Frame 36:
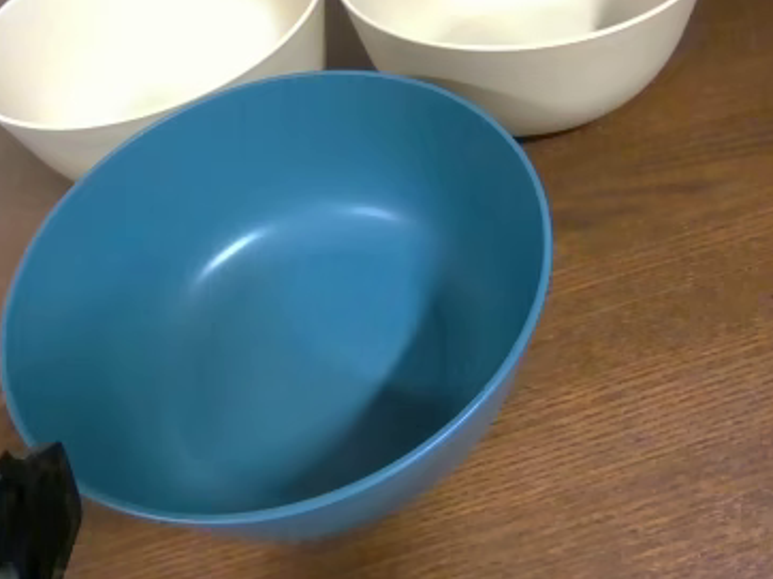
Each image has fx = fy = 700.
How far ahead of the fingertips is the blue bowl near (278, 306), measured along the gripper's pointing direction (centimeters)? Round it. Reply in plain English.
About 16cm along the axis.
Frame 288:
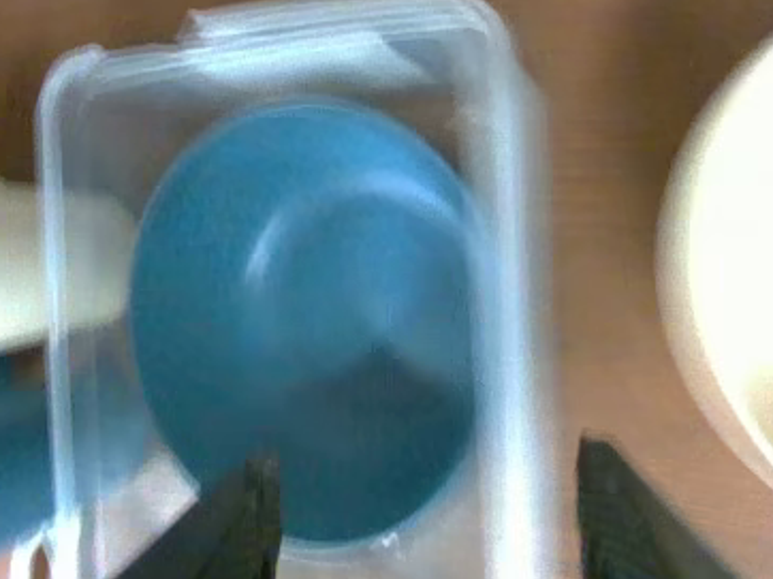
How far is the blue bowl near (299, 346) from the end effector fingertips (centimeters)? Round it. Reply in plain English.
approx 22cm
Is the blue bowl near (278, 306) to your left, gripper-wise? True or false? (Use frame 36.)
True.
